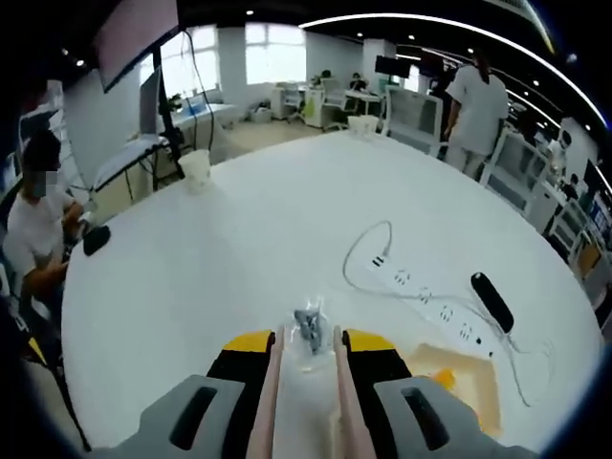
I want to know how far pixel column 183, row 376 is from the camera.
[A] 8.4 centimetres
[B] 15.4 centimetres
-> B
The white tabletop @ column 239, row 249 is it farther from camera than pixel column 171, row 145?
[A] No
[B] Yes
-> A
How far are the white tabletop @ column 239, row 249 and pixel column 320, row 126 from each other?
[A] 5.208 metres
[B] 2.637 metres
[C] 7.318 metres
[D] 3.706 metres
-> D
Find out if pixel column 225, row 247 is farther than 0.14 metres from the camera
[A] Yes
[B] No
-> A
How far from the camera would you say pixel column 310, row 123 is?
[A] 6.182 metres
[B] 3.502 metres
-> B
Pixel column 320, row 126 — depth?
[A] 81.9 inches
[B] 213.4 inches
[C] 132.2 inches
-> C
